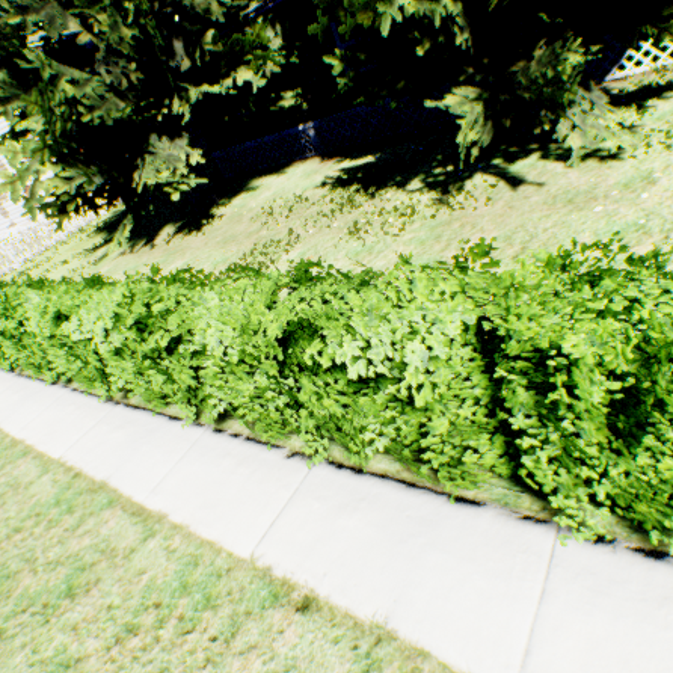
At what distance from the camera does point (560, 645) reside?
2.99 meters

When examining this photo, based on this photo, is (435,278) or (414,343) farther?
(435,278)

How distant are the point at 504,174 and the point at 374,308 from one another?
684cm

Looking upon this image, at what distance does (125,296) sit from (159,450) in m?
1.96

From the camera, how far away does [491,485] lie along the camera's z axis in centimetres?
400

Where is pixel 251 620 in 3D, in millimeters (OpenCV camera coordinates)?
(-675, 2215, 3714)

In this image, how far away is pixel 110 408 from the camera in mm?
7236

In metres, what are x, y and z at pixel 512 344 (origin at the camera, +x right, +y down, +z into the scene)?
(1.00, 0.05, 2.87)

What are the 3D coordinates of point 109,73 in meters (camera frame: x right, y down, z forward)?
(-6.68, -7.71, 13.68)

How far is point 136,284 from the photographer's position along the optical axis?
21.8ft

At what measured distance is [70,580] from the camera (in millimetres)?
4667

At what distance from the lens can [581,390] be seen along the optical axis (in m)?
2.59

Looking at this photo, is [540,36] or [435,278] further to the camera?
[540,36]

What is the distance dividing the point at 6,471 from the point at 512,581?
698 cm

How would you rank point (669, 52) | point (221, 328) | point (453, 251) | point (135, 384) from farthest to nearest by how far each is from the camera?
point (669, 52) → point (453, 251) → point (135, 384) → point (221, 328)

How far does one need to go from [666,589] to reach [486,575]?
1.02 meters

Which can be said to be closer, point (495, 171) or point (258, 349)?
point (258, 349)

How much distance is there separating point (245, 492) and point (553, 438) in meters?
2.99

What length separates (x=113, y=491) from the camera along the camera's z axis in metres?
5.57

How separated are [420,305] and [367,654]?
7.87 feet

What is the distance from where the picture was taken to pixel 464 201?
8.99m

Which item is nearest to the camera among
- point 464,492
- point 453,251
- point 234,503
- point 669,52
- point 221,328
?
point 464,492

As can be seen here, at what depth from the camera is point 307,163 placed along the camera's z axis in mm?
16158
